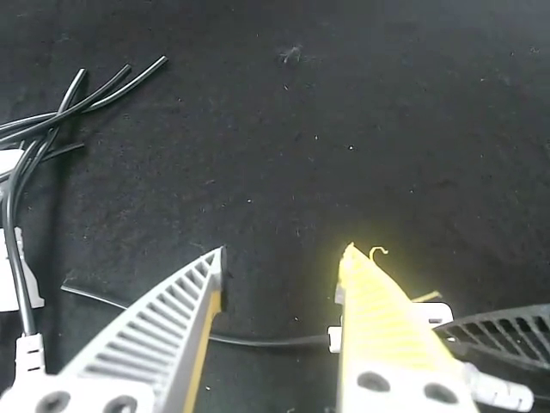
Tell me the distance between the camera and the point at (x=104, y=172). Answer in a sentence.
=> The distance between the lens and the point at (x=104, y=172) is 23.2 centimetres.
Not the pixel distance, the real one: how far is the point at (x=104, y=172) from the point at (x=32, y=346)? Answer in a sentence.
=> The distance of the point at (x=104, y=172) from the point at (x=32, y=346) is about 10.1 centimetres.
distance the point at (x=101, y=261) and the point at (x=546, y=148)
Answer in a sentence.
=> Measured point to point, the point at (x=101, y=261) and the point at (x=546, y=148) are 28.4 centimetres apart.
